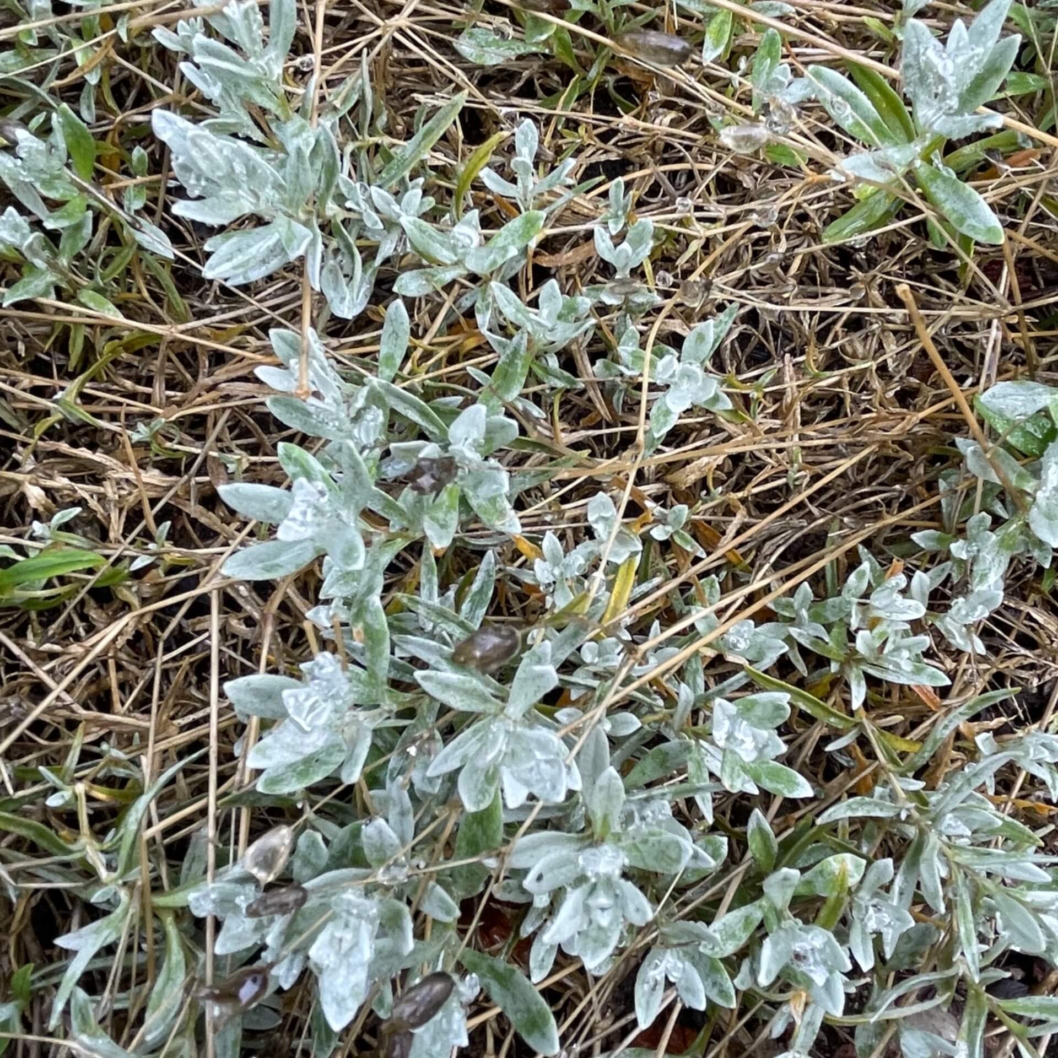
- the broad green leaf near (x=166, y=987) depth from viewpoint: 20cm
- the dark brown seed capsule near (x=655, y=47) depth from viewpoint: 21cm
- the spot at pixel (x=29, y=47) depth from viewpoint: 23cm
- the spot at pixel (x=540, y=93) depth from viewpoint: 24cm
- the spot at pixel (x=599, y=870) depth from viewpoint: 19cm
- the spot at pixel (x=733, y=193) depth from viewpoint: 24cm
